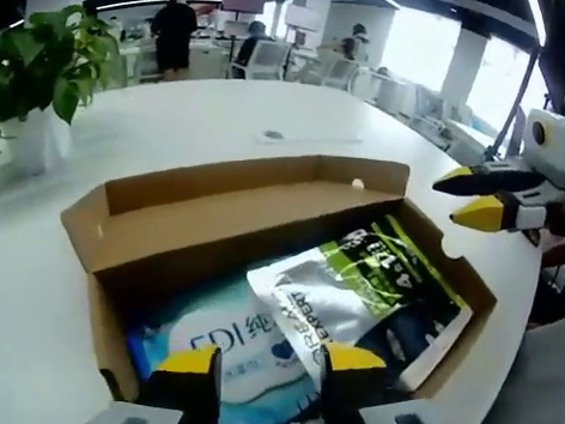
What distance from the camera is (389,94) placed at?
4.16m

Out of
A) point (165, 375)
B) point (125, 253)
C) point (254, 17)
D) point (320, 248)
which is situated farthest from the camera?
point (254, 17)

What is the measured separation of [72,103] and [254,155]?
1.052ft

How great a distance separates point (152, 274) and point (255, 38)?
8.778 feet

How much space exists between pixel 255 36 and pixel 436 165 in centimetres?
241.6

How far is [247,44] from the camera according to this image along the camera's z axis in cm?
219.1

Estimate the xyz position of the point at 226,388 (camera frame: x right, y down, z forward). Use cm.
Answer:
(-3.6, 11.5, 13.4)

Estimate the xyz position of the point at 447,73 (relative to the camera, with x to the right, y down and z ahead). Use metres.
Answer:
(3.172, -2.743, 3.574)

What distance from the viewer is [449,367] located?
12.2 centimetres

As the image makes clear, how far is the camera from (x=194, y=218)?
209 millimetres

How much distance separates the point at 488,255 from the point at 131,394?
1.868 ft

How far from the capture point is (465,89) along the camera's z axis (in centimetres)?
339.4

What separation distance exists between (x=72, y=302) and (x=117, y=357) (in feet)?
0.44

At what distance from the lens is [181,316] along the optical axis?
0.519ft

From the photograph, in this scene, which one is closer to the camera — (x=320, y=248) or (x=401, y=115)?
(x=320, y=248)

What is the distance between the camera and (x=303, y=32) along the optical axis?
10.193 feet

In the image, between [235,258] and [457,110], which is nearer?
[235,258]

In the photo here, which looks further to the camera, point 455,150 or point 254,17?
point 254,17

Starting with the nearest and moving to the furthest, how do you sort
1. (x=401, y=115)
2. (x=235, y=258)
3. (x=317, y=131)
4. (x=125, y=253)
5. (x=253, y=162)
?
(x=125, y=253)
(x=235, y=258)
(x=253, y=162)
(x=317, y=131)
(x=401, y=115)

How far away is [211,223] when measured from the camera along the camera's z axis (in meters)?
0.19

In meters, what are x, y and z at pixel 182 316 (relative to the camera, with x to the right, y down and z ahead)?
(-0.071, 0.073, 0.158)

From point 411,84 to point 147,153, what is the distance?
5.11m

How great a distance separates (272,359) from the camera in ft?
0.49
